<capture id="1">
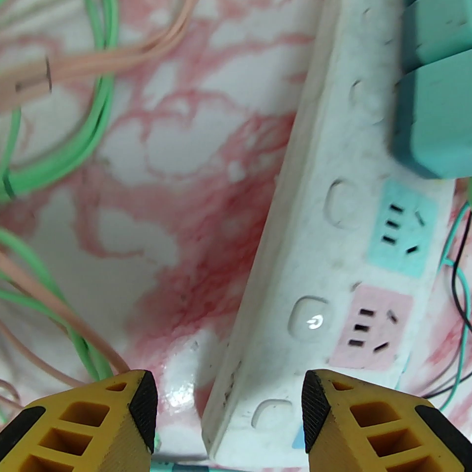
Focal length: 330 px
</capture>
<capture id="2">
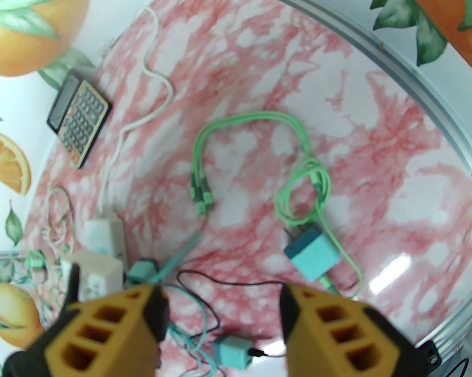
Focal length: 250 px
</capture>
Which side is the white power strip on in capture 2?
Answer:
Left
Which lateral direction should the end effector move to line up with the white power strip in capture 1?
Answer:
Right
